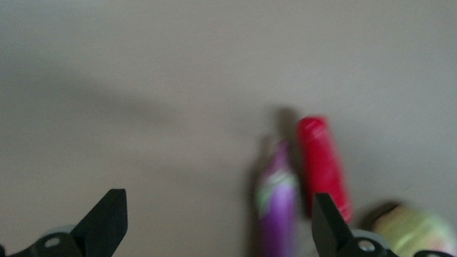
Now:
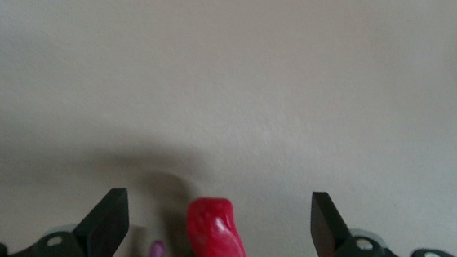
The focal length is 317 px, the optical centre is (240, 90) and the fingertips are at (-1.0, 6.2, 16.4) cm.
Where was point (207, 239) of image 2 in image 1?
[311, 139]
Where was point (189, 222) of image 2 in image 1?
[299, 130]
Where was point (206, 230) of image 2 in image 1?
[309, 135]
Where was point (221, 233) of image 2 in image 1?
[319, 136]
